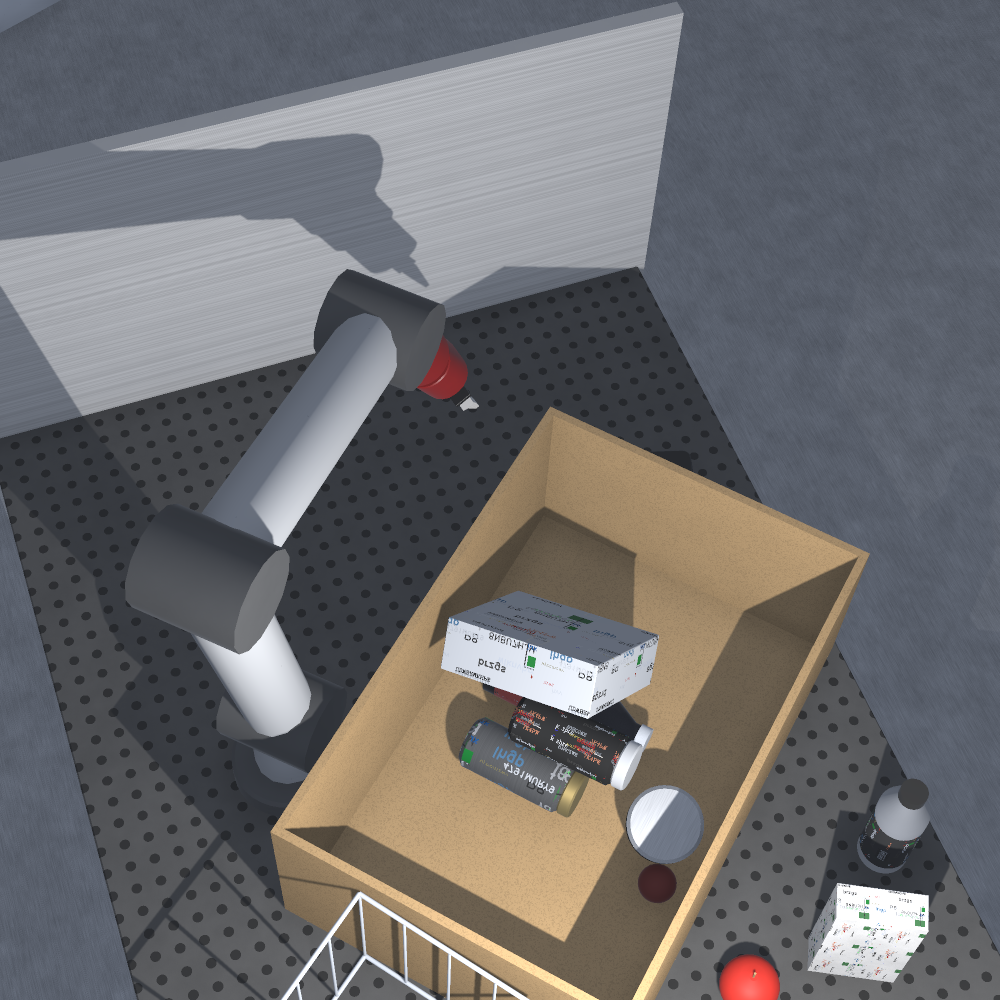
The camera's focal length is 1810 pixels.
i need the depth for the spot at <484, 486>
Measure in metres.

2.29

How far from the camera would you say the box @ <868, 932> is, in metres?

1.85

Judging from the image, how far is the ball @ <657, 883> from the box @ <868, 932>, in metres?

0.24

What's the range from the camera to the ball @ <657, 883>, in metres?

1.97

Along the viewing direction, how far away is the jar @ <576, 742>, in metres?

1.98

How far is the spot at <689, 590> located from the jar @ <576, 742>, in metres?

0.32

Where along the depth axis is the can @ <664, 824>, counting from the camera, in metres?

1.98

